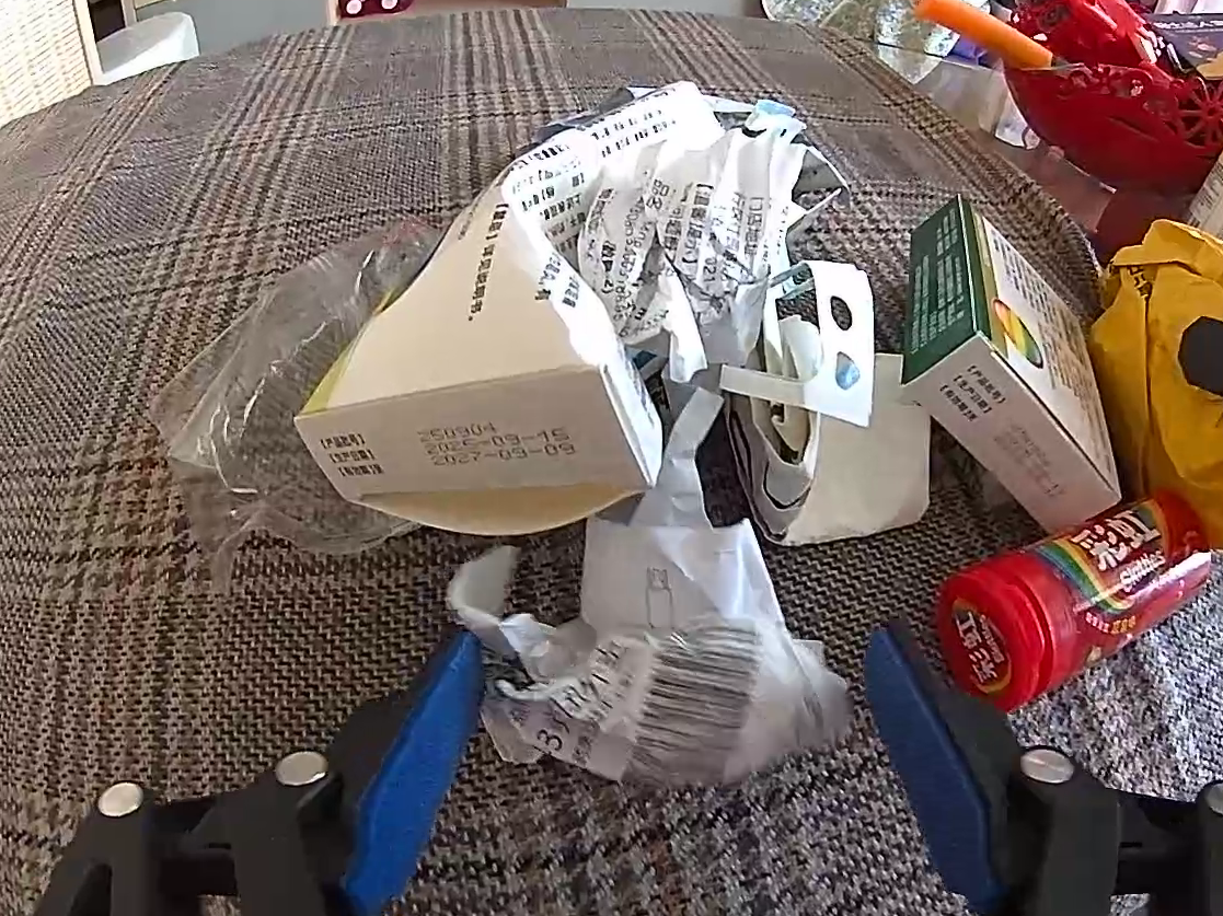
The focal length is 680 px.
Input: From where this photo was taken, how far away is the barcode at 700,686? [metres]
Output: 0.102 m from the camera.
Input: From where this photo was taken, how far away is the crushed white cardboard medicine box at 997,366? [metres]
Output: 0.136 m from the camera.
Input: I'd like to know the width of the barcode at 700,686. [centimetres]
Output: Approximately 1.7 cm.
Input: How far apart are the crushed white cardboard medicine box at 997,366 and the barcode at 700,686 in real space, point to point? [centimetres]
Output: roughly 9.3 cm
